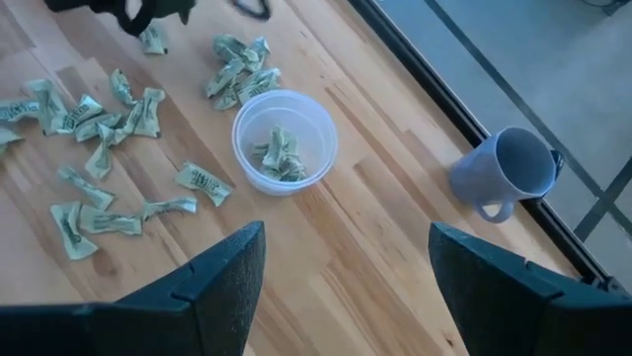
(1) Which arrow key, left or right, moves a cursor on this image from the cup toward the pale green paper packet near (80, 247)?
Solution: Left
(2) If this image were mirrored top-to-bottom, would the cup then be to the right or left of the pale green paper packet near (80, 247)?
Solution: Right
